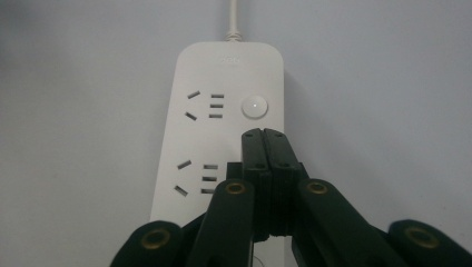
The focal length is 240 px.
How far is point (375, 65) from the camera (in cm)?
18.3
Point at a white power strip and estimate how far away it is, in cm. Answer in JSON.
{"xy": [226, 97], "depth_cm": 14.3}
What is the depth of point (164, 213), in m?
0.123
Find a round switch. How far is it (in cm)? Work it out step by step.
Location: (254, 102)
Edges: (242, 107), (267, 107)
Apparent span = 267 − 242 = 25 px
Real span ≈ 1.5 cm
Distance from the camera = focal length × real span ÷ apparent span = 240 × 1.5 ÷ 25 = 14.4 cm
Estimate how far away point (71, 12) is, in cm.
21.4
